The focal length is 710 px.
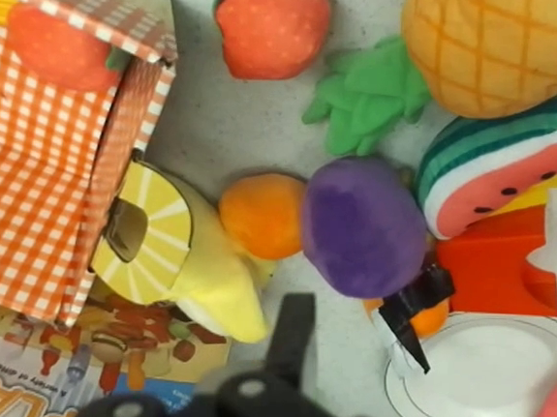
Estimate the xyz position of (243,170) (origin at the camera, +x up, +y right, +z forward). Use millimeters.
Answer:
(23, -21, 444)

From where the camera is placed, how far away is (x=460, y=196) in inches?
14.49

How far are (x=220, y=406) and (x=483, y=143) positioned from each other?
265 millimetres

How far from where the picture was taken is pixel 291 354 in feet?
0.421

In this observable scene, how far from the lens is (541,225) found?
404 mm

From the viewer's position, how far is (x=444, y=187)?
367 mm

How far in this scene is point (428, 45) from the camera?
306mm

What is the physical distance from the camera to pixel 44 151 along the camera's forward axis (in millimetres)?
443

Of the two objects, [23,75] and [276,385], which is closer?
[276,385]

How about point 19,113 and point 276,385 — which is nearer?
point 276,385

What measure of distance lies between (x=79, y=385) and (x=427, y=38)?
0.858 ft

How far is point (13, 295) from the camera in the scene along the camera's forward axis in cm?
39.5

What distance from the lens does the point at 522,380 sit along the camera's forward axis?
518 mm

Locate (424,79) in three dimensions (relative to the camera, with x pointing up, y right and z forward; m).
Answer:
(0.060, 0.068, 0.325)

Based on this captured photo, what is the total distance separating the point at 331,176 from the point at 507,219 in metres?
0.116

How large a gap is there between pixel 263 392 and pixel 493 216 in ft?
1.096

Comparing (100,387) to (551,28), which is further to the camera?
(100,387)

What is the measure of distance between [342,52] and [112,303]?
20.8 centimetres

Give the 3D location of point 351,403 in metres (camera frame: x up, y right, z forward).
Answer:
(-0.159, 0.059, 0.571)

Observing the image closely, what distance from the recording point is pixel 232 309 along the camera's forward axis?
435 millimetres

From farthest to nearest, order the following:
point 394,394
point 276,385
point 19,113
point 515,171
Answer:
point 394,394
point 19,113
point 515,171
point 276,385

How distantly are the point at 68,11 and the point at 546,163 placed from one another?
8.81 inches

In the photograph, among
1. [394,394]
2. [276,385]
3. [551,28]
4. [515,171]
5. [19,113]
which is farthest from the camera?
[394,394]
